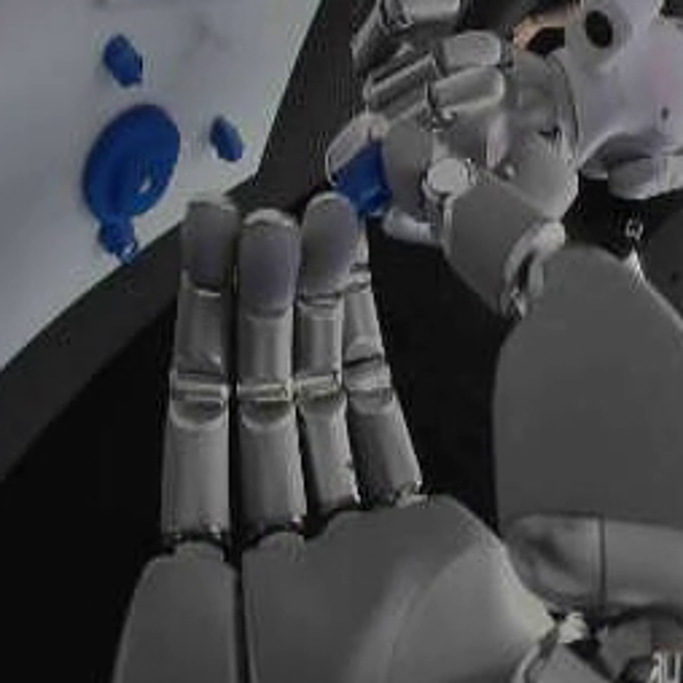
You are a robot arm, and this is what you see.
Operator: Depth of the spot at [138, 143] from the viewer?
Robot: Estimated at 169 millimeters.
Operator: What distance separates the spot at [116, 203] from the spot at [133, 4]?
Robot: ~87 millimeters
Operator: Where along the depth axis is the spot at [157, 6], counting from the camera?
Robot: 130 millimeters or so.
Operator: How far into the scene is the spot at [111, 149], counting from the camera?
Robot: Depth: 160 millimeters.
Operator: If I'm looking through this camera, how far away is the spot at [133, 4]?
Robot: Maybe 119 millimeters.
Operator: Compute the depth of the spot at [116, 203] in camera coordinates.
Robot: 180 millimeters, roughly.
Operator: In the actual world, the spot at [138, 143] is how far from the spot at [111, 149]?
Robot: Straight line: 15 millimeters.
